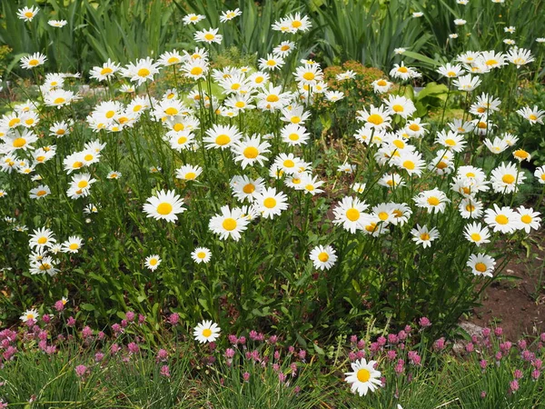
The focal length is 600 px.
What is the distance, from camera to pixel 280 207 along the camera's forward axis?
229 centimetres

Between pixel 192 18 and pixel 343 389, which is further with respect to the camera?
pixel 192 18

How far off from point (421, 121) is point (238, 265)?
2410 millimetres

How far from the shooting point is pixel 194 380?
2.49 metres

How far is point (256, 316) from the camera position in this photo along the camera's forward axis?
8.55 feet

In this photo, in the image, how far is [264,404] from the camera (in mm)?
2148

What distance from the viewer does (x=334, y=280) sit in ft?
8.57

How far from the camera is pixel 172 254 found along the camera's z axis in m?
2.66

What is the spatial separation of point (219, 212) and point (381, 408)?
1035 mm

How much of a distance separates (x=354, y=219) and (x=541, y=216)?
1758 millimetres

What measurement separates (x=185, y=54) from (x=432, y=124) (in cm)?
198

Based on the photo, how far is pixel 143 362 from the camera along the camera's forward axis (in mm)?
2277

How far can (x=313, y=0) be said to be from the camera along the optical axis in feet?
18.5

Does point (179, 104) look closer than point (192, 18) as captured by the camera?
Yes

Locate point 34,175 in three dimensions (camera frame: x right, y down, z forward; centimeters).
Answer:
(-129, -16, 324)

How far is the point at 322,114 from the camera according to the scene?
4156 millimetres

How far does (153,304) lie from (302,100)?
1.36 meters

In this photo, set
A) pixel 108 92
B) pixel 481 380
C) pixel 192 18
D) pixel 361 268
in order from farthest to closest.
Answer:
pixel 108 92 > pixel 192 18 > pixel 361 268 > pixel 481 380

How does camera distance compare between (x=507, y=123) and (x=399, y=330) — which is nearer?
(x=399, y=330)

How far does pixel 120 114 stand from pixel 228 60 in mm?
2012

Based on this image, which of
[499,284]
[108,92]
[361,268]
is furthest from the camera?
[108,92]

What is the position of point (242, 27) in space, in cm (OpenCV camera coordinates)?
(-27, -157, 530)

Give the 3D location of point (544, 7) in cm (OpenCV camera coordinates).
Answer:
(226, -164, 496)
